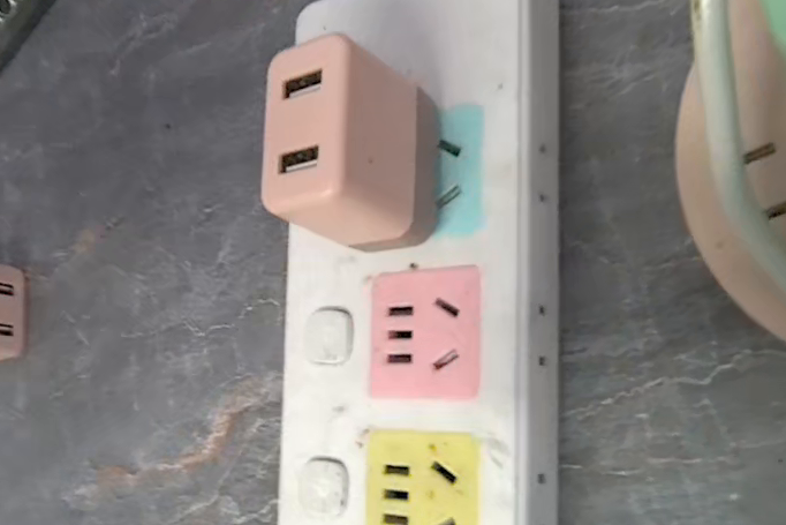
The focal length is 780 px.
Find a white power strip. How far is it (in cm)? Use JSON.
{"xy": [462, 20], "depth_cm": 22.1}
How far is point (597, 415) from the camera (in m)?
0.22
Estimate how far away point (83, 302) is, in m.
0.34
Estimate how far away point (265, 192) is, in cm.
19.5
